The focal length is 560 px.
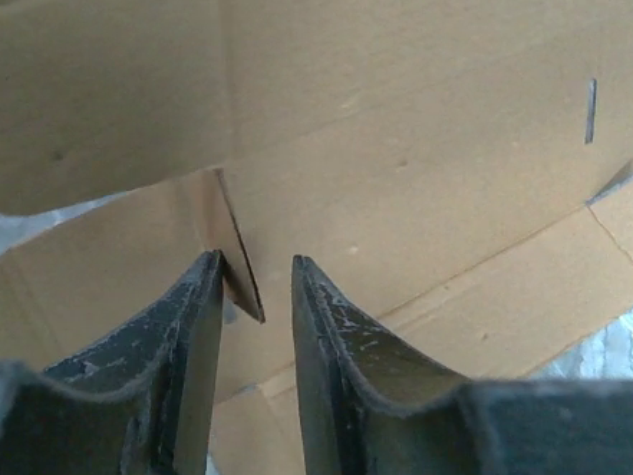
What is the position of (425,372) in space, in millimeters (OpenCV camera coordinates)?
(15, 19, 81)

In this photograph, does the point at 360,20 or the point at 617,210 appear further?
the point at 617,210

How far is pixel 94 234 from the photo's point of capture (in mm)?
155

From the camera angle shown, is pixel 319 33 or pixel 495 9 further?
pixel 495 9

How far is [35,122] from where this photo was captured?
8.1 cm

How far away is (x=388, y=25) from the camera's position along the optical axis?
0.363 feet

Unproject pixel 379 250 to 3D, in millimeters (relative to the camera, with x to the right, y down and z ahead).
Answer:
(23, 5, 216)

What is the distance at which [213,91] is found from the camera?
0.099 meters

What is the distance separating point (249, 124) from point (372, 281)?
0.408 ft

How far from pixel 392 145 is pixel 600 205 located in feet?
0.442

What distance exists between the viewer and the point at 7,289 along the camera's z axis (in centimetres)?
14.5

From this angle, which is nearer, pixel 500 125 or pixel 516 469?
pixel 516 469

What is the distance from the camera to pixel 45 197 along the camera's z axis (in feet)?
0.297

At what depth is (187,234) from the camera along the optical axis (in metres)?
0.169

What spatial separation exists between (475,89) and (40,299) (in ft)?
0.514

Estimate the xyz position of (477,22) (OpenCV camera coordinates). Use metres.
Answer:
(0.035, -0.047, 0.124)

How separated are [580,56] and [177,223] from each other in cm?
16.7

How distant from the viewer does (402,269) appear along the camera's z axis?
0.750 ft

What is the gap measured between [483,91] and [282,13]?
0.409 feet

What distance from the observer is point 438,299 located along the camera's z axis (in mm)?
240

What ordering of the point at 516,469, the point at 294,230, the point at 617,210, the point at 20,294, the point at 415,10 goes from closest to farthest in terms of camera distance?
the point at 516,469
the point at 415,10
the point at 20,294
the point at 294,230
the point at 617,210

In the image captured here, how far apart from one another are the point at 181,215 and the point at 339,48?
0.261 ft

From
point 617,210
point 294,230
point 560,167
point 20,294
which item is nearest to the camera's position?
point 20,294
